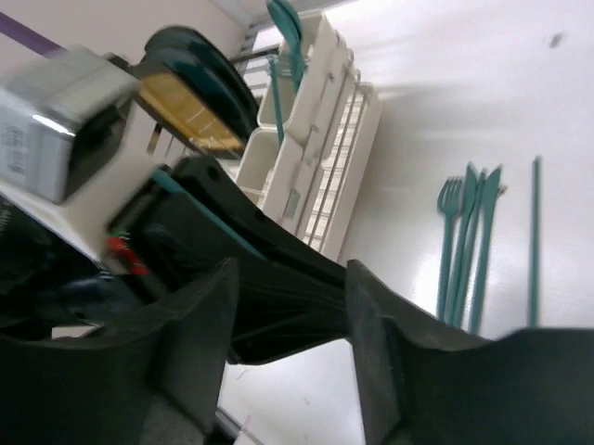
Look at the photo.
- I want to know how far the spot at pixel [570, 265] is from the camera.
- ~31.9 centimeters.
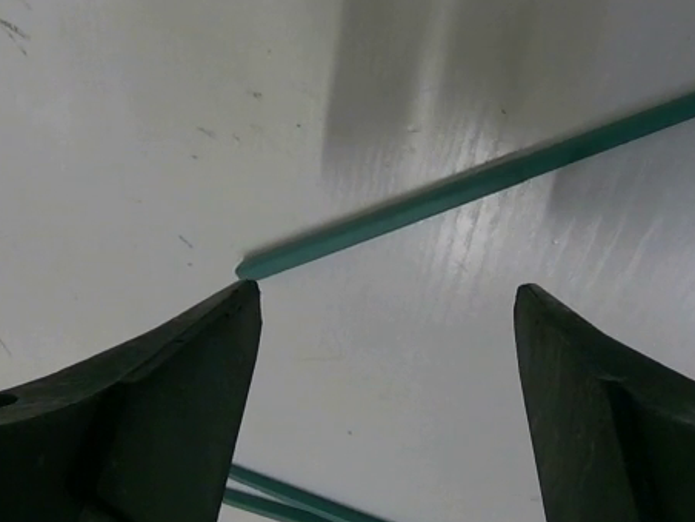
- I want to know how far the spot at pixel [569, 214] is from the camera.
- ~15.5 centimeters.
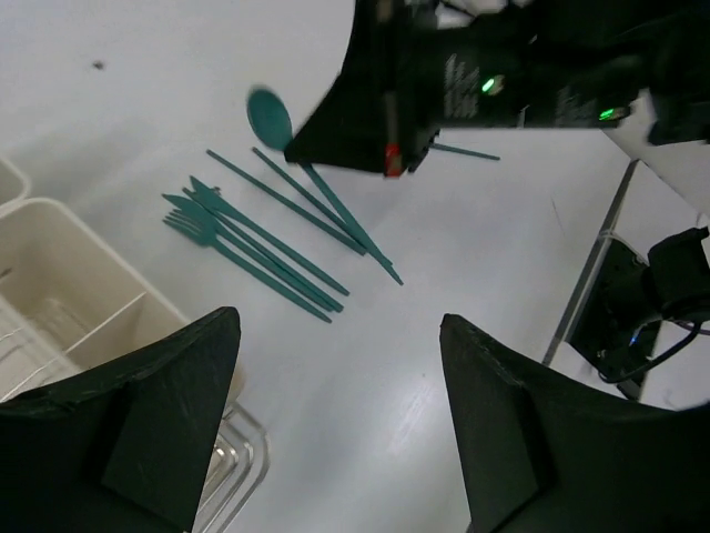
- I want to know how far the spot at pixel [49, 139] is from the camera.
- ~37.9 centimeters.
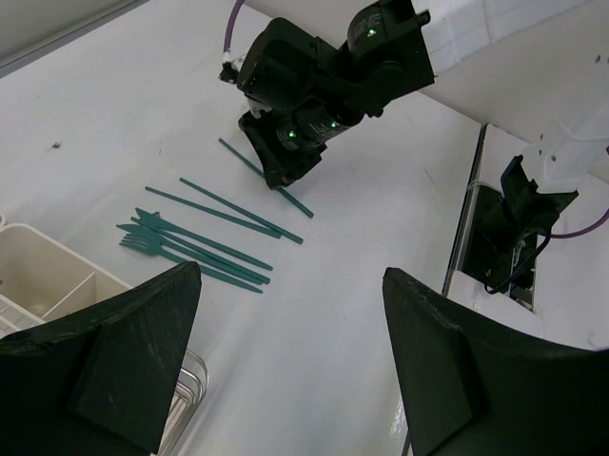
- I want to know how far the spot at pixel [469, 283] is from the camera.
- ~52.8 centimeters.
